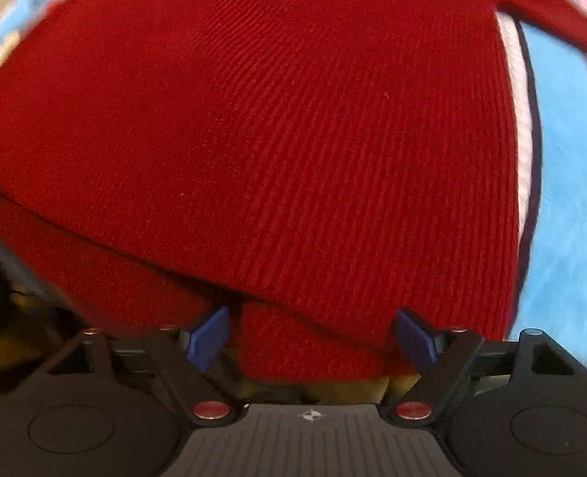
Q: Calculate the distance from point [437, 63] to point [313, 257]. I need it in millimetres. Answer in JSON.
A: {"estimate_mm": 174}
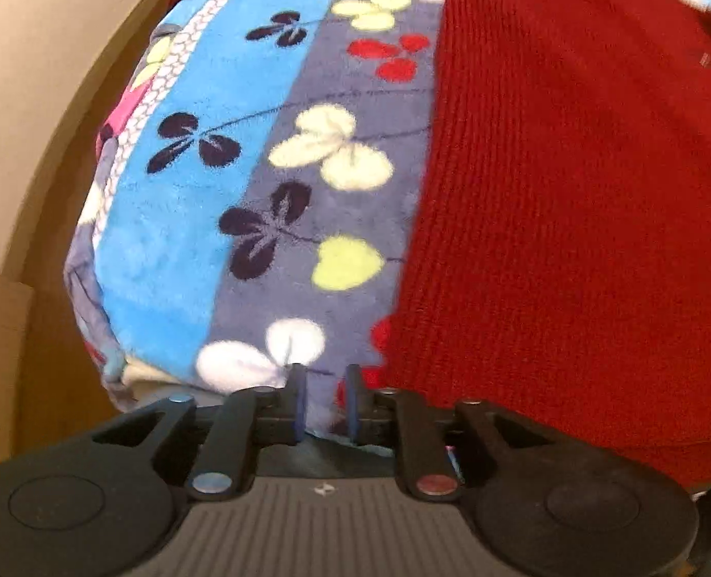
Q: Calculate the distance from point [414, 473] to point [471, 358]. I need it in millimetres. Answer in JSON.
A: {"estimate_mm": 130}
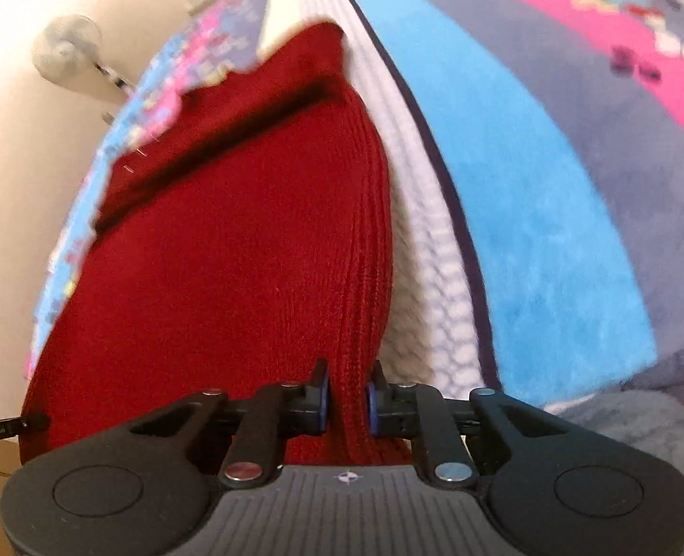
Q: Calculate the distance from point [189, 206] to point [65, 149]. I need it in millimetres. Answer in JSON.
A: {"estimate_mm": 1836}
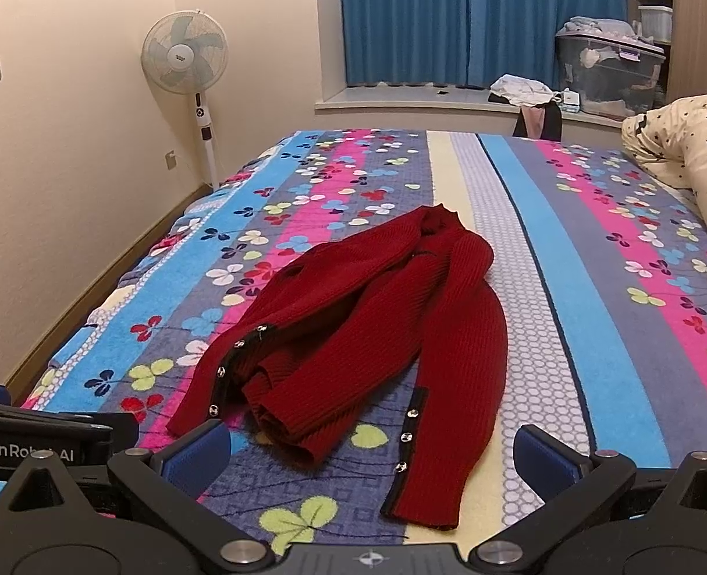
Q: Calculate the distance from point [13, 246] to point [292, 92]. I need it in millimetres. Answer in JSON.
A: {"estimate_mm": 1549}
